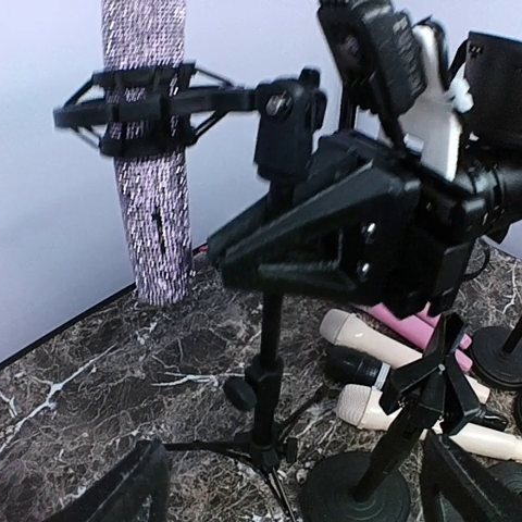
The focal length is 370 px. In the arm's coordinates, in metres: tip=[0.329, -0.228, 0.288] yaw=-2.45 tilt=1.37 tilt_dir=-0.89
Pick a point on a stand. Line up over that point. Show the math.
Stand: at (352, 499)
Where the gripper would land: below the image
Error right in the image ≈ 0.071 m
Error up in the image ≈ 0.071 m
Image right, in the arm's axes = (cos(yaw), sin(yaw)) = (cos(-2.45), sin(-2.45)) = (-0.770, -0.638)
Image up, in the arm's axes = (-sin(yaw), cos(yaw)) = (0.638, -0.770)
Move = error right × image right + error up × image up = 0.071 × (-0.770, -0.638) + 0.071 × (0.638, -0.770) = (-0.009, -0.100) m
New position = tip + move = (0.329, -0.228) + (-0.009, -0.100) = (0.320, -0.328) m
Distance to move = √((-0.009)² + (-0.100)²) = 0.100 m
Lined up to begin with (within 0.02 m)? 0.100 ≥ 0.02, so no
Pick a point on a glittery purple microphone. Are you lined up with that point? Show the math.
Glittery purple microphone: at (141, 29)
Where the gripper would land: below the image
Error right in the image ≈ -0.070 m
Error up in the image ≈ 0.119 m
Image right, in the arm's axes = (cos(yaw), sin(yaw)) = (cos(-2.45), sin(-2.45)) = (-0.770, -0.638)
Image up, in the arm's axes = (-sin(yaw), cos(yaw)) = (0.638, -0.770)
Move = error right × image right + error up × image up = -0.070 × (-0.770, -0.638) + 0.119 × (0.638, -0.770) = (0.130, -0.047) m
New position = tip + move = (0.329, -0.228) + (0.130, -0.047) = (0.459, -0.275) m
Distance to move = √(0.130² + (-0.047)²) = 0.138 m
Lined up (within 0.02 m)? 0.138 ≥ 0.02, so no
